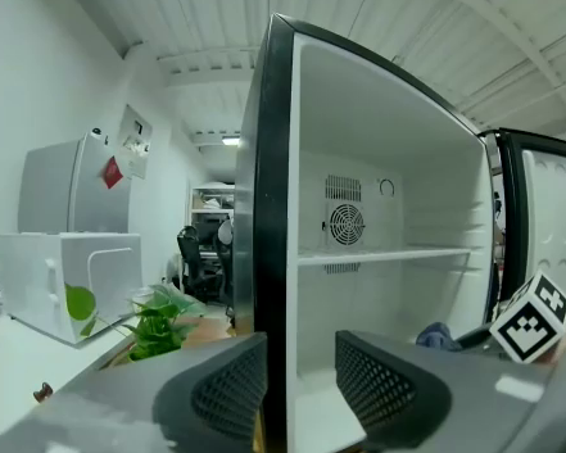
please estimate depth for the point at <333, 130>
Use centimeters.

28.0

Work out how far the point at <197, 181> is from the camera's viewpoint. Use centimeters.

362.8

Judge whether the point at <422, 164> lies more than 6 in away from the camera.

yes

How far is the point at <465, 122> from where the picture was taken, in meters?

0.211

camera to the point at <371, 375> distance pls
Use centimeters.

6.2

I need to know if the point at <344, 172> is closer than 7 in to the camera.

no

